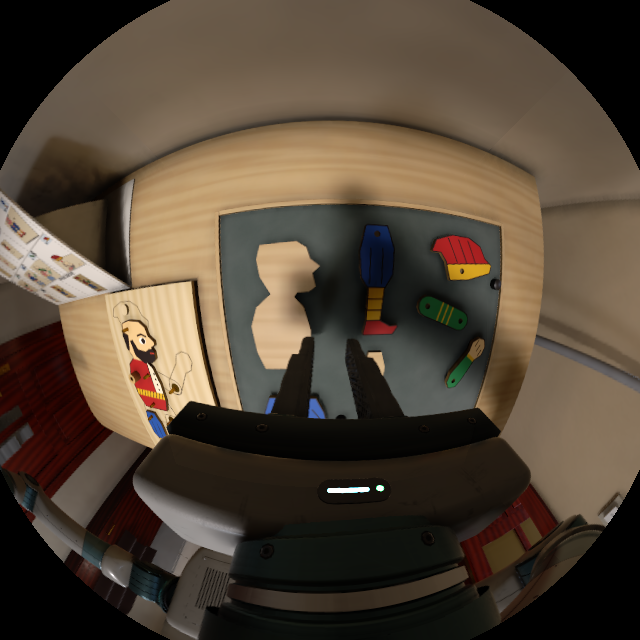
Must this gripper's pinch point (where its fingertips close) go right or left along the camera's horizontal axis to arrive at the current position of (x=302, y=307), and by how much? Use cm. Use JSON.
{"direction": "left", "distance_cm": 3.0}

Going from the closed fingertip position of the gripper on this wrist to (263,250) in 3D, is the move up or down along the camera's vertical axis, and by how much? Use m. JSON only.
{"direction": "up", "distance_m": 0.107}

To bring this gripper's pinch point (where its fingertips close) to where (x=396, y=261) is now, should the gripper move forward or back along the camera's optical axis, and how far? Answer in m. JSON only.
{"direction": "forward", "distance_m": 0.027}

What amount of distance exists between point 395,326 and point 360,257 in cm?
9.0

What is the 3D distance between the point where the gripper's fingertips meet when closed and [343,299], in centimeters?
6.8

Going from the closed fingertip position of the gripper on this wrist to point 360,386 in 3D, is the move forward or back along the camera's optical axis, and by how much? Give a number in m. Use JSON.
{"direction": "back", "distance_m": 0.083}

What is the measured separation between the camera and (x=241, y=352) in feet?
0.87

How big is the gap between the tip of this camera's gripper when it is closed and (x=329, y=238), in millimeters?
123

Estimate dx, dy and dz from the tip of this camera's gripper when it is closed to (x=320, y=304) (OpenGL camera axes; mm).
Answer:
(-9, 47, -42)

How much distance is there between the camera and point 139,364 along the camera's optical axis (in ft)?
0.86

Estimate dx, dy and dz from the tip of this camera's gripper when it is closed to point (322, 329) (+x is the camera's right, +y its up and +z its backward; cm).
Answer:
(-0.7, 1.7, -4.9)

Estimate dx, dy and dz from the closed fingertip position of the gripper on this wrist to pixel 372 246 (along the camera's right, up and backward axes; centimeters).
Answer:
(4.8, 10.9, -1.3)

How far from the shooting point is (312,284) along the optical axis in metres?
0.23

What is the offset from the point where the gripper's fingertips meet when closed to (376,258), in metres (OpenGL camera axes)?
(0.052, 0.096, -0.016)

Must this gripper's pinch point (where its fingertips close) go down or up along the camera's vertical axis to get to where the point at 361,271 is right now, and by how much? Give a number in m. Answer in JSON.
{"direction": "up", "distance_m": 0.082}

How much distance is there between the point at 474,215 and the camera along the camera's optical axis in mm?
209

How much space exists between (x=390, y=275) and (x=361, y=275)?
0.110ft

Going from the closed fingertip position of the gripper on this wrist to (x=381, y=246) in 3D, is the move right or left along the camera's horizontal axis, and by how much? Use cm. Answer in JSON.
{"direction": "right", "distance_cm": 5.8}

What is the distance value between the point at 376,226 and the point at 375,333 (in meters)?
0.12

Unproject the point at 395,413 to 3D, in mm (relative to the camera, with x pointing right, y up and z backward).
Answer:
(36, -45, -91)
